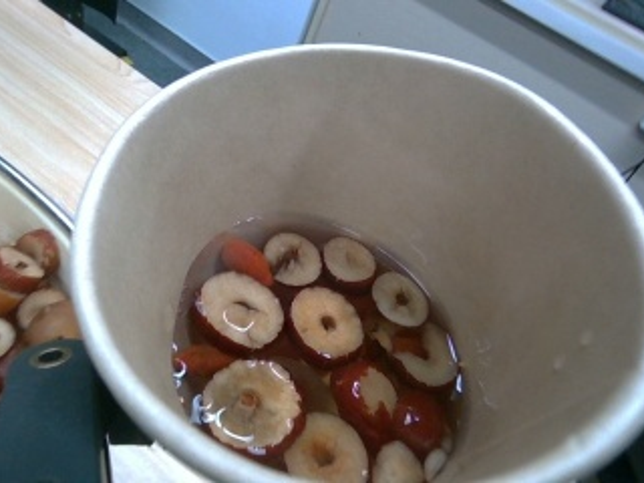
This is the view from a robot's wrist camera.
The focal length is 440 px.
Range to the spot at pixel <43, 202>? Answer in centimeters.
13.4 cm
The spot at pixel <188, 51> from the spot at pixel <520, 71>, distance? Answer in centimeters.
118.8 cm
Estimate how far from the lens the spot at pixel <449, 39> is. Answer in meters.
1.264 m
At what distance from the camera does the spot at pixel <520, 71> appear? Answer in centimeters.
122.2 cm
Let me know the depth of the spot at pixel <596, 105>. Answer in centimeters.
118.0 cm
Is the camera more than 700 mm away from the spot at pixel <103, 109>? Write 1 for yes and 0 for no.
0
